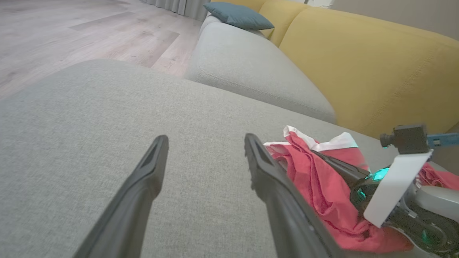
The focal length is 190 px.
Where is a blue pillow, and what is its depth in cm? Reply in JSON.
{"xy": [239, 16], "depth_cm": 153.2}
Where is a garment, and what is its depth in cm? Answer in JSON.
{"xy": [316, 187], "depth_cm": 22.3}
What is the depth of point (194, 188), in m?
0.213
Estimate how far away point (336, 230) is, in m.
0.210
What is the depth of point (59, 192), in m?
0.173
